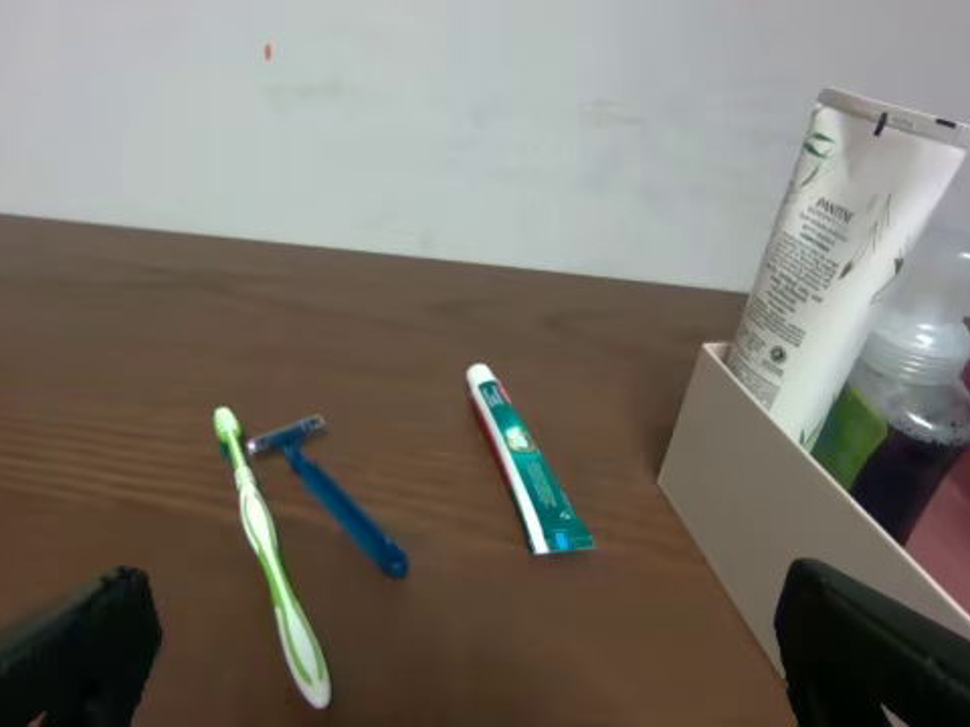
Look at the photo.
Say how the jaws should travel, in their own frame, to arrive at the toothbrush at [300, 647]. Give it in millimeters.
59 millimeters left / 139 millimeters down / 110 millimeters forward
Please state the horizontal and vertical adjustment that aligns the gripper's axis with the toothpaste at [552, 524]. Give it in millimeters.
50 millimeters right / 142 millimeters down
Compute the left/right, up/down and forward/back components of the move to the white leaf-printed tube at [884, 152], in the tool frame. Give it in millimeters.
164 millimeters right / 36 millimeters up / 186 millimeters forward
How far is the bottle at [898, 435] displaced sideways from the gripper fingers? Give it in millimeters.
185 millimeters right
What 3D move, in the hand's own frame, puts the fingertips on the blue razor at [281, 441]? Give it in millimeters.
96 millimeters left / 130 millimeters down / 243 millimeters forward
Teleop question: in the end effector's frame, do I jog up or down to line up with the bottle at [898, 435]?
down
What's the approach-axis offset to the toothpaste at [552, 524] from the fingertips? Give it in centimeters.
18.6 centimeters
